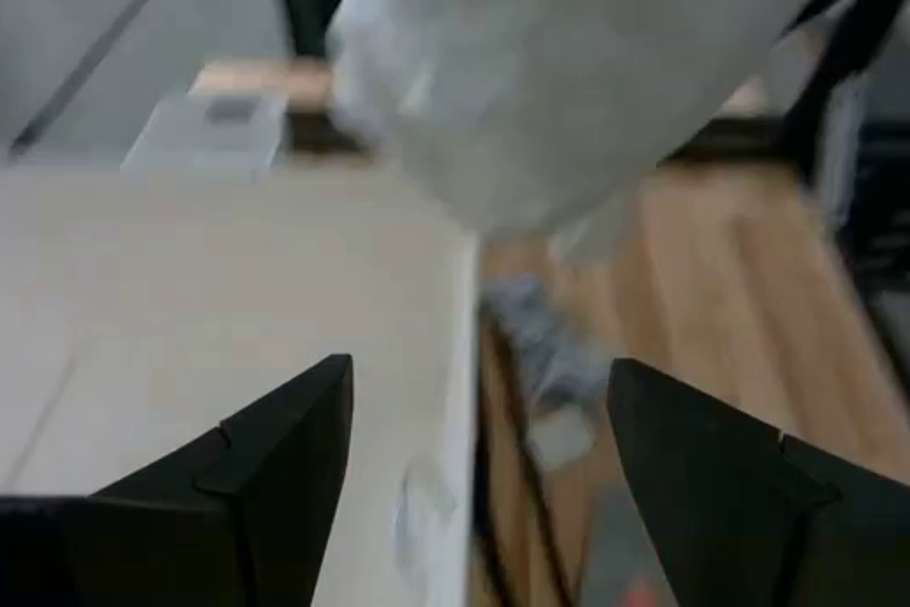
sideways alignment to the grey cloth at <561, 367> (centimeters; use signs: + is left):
-9.3
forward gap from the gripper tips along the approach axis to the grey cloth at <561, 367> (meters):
0.323
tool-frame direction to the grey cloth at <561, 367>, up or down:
down
